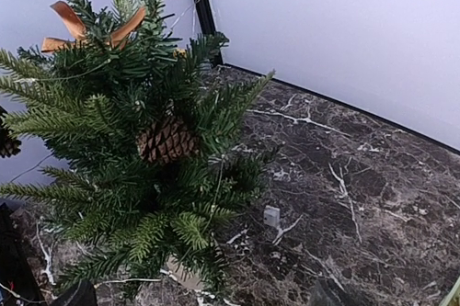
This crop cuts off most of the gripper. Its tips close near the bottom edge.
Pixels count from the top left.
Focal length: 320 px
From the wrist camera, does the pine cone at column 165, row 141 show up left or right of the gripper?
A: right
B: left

B: left

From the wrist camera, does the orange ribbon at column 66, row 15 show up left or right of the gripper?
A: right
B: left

B: left

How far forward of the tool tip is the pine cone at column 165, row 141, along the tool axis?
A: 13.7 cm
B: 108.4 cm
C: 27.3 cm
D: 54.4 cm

A: 13.7 cm

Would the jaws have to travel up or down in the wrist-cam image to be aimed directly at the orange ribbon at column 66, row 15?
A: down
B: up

B: up

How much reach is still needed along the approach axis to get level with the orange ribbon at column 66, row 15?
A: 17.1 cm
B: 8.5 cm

A: 17.1 cm

